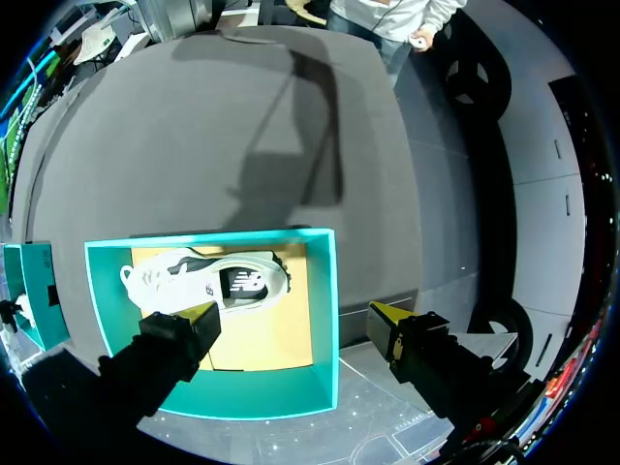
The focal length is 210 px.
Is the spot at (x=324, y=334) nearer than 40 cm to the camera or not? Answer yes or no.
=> yes
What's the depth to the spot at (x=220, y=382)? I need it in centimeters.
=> 29.5
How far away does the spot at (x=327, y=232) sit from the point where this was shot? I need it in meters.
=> 0.243
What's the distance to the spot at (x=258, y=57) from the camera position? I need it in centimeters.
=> 36.4
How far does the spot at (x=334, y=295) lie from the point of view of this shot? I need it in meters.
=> 0.247
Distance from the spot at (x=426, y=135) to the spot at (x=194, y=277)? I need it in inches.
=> 74.2
